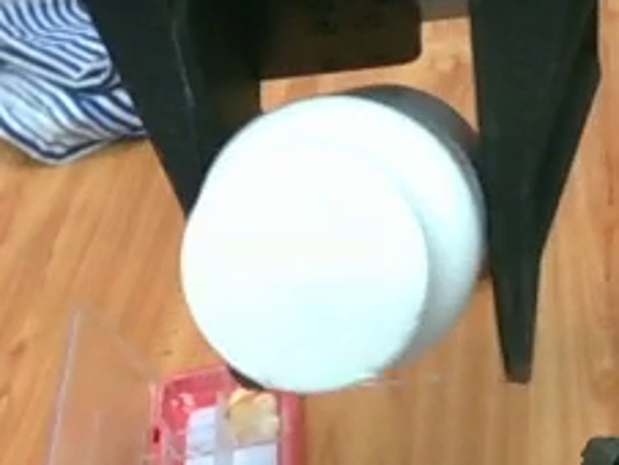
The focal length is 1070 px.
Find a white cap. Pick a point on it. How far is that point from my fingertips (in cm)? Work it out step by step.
Where the fingertips would meet: at (263, 446), depth ~ 14.9 cm
White cap: at (335, 233), depth ~ 15.9 cm
Forward = object depth - fingertip depth = 15.9 - 14.9 = 1.0 cm
Right of the fingertips ~ 1.1 cm
Down from the fingertips ~ -3.0 cm
Straight-line distance = sqrt(forward**2 + right**2 + down**2) = sqrt(1.0**2 + 1.1**2 + (-3.0)**2) = 3.3 cm
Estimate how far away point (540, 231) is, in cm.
21.0
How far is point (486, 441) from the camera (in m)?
0.431
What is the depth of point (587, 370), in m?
0.441
